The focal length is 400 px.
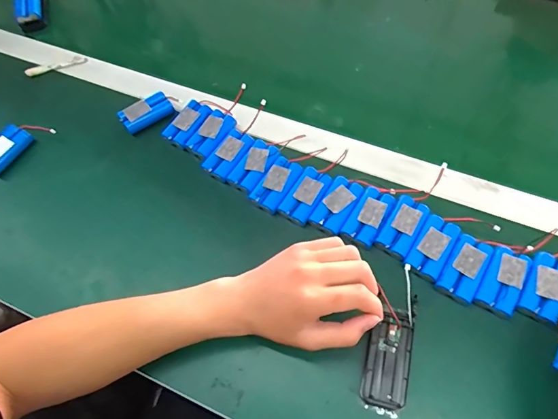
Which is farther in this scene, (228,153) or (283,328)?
(228,153)

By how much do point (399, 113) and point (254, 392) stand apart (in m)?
1.17

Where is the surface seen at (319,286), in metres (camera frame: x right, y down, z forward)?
(0.032, 0.061, 0.317)

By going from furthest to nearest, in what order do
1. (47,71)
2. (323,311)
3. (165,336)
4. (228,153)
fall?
1. (47,71)
2. (228,153)
3. (165,336)
4. (323,311)

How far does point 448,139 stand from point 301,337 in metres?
1.24

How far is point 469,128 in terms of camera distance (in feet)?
4.39

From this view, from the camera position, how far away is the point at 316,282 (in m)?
0.32

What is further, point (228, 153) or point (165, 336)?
point (228, 153)

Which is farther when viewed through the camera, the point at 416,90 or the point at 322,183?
the point at 416,90

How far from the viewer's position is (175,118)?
517mm

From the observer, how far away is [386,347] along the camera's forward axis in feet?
1.24

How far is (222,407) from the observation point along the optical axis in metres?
0.37

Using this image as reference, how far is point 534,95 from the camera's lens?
3.876ft

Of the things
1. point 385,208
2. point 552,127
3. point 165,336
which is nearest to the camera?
point 165,336

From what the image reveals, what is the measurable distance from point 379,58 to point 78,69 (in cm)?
102.5

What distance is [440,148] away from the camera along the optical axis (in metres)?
1.39

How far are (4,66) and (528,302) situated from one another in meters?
0.81

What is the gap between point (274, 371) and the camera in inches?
14.97

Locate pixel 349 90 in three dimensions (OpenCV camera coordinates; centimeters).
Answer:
(25.3, -42.7, 142.5)

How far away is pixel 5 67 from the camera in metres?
0.66

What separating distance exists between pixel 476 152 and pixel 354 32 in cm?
60.0

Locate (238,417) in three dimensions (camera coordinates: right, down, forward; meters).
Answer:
(-0.038, 0.193, 0.369)
